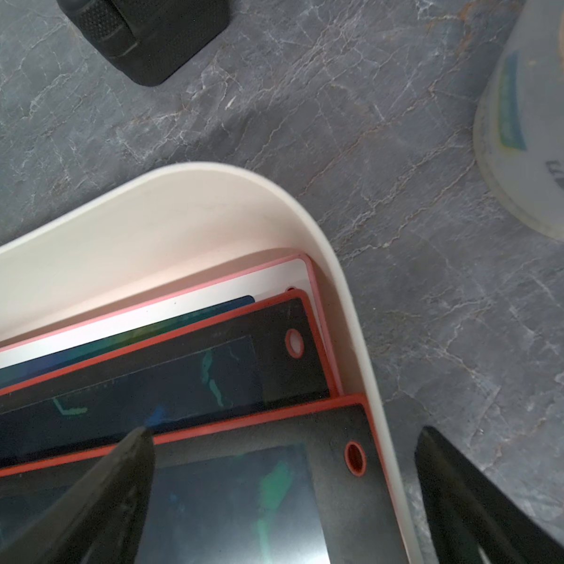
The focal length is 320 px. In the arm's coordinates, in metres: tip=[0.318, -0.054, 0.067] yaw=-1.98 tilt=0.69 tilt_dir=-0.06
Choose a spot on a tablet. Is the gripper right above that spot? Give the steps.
Tablet: pixel (244, 363)
Spot straight below the gripper: (308, 429)
Offset right in the image ≈ -0.029 m
Offset up in the image ≈ 0.022 m
Image right, in the arm's axes = (cos(yaw), sin(yaw)) = (cos(-1.98), sin(-1.98)) = (-0.398, -0.917)
Image up, in the arm's axes = (-sin(yaw), cos(yaw)) = (0.917, -0.398)
Move = offset right × image right + offset up × image up = -0.029 × (-0.398, -0.917) + 0.022 × (0.917, -0.398) = (0.032, 0.018) m
New position = tip + move = (0.318, -0.054) + (0.032, 0.018) = (0.350, -0.036) m
Length of the move = √(0.032² + 0.018²) = 0.037 m
Lined up (within 0.02 m)? 0.037 ≥ 0.02, so no
